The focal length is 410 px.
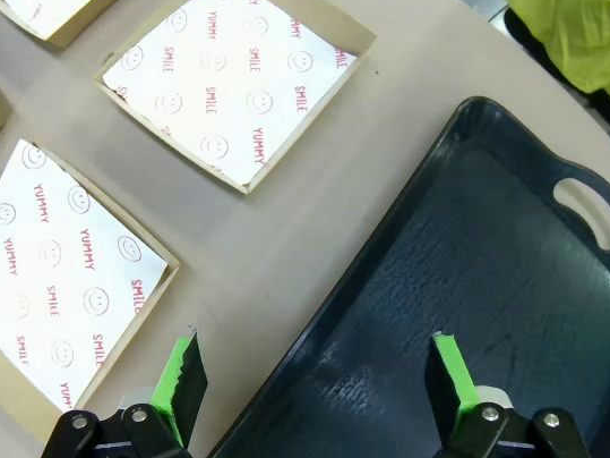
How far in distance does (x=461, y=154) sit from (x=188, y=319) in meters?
0.217

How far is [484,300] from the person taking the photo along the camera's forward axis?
26.1cm

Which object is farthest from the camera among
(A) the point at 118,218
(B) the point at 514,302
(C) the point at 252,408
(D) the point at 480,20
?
(D) the point at 480,20

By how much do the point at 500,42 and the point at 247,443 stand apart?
0.374 meters

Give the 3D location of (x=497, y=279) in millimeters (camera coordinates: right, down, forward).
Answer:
(135, 35, 265)

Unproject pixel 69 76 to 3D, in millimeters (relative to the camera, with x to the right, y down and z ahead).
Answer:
(-175, -113, 256)

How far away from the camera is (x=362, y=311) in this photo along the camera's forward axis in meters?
0.249

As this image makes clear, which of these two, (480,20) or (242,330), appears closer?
(242,330)

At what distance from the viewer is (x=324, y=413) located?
0.771 ft

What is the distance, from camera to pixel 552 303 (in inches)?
10.60

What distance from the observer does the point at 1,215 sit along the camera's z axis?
214 mm

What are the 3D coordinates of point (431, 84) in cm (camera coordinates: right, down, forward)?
(9.7, -11.1, 29.2)

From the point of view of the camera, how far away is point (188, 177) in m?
0.256

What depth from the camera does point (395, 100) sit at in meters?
0.284

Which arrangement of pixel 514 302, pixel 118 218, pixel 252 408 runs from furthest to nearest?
pixel 514 302
pixel 118 218
pixel 252 408

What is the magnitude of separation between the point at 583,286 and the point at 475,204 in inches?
4.78

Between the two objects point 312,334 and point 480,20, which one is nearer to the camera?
point 312,334

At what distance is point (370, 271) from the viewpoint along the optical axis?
252 millimetres

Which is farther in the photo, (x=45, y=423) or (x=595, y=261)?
(x=595, y=261)

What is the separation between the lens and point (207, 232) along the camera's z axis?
0.251 meters

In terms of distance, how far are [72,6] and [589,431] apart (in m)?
0.553

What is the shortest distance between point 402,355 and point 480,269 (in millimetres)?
81

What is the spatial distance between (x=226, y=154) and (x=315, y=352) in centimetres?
13.6
